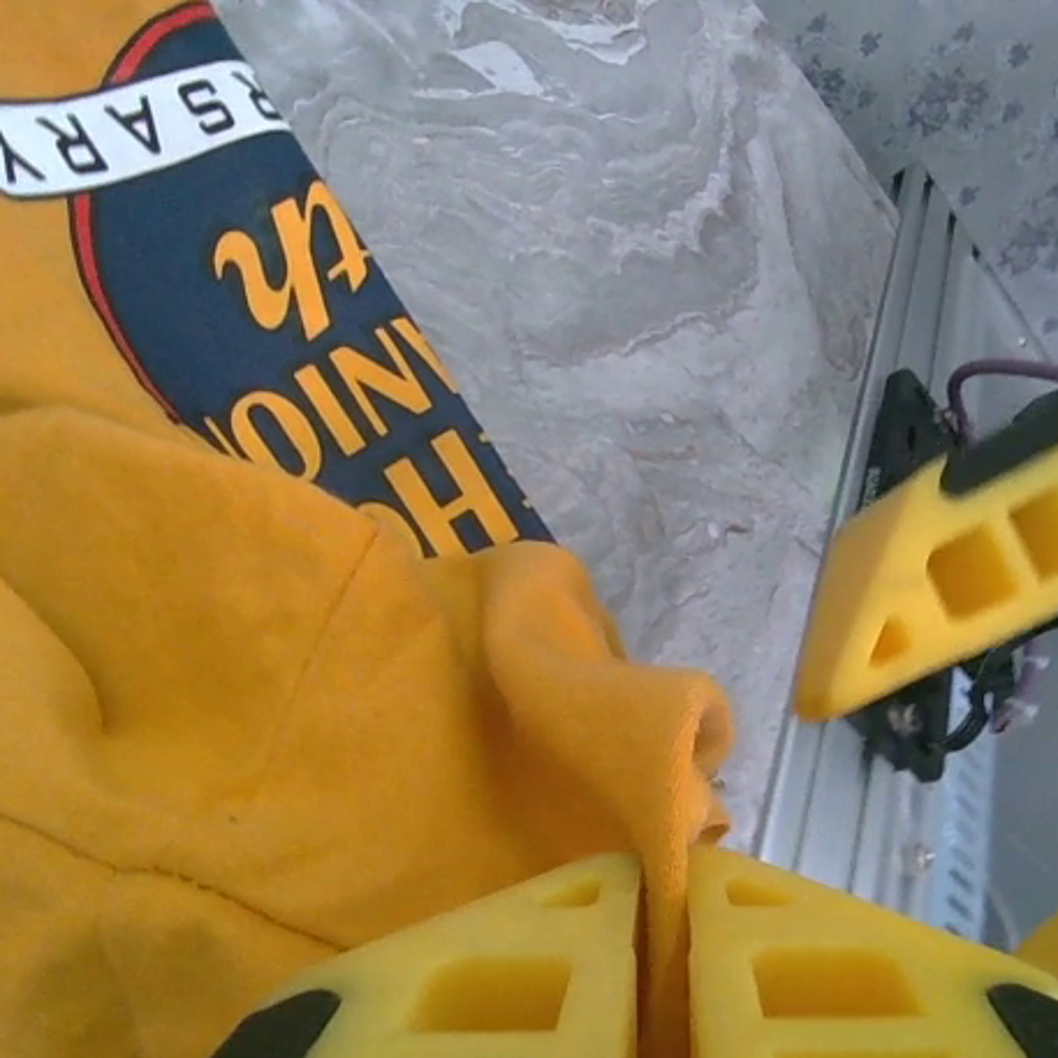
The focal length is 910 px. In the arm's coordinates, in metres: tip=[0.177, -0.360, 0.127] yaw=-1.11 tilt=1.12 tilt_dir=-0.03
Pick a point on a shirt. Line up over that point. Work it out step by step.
Shirt: at (126, 672)
Spot straight below the gripper: (236, 949)
Error right in the picture ≈ -0.039 m
Error up in the picture ≈ 0.034 m
Picture right, in the arm's axes = (cos(yaw), sin(yaw)) = (cos(-1.11), sin(-1.11)) = (0.445, -0.896)
Picture up, in the arm's axes = (-sin(yaw), cos(yaw)) = (0.896, 0.445)
Move = error right × picture right + error up × picture up = -0.039 × (0.445, -0.896) + 0.034 × (0.896, 0.445) = (0.013, 0.050) m
Target = tip + move = (0.177, -0.360) + (0.013, 0.050) = (0.190, -0.310) m
Length of the move = √(0.013² + 0.050²) = 0.052 m
Lined up to begin with (within 0.02 m)? 0.052 ≥ 0.02, so no
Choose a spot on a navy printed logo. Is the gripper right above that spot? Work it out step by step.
Navy printed logo: at (288, 302)
Spot straight below the gripper: (236, 949)
Error right in the picture ≈ -0.021 m, after correcting for the viewing angle (in raw pixels, the point is right of the landing spot)
Error up in the picture ≈ 0.133 m
Picture right, in the arm's axes = (cos(yaw), sin(yaw)) = (cos(-1.11), sin(-1.11)) = (0.445, -0.896)
Picture up, in the arm's axes = (-sin(yaw), cos(yaw)) = (0.896, 0.445)
Move = error right × picture right + error up × picture up = -0.021 × (0.445, -0.896) + 0.133 × (0.896, 0.445) = (0.110, 0.078) m
Target = tip + move = (0.177, -0.360) + (0.110, 0.078) = (0.287, -0.282) m
Length of the move = √(0.110² + 0.078²) = 0.135 m
Lined up (within 0.02 m)? 0.135 ≥ 0.02, so no
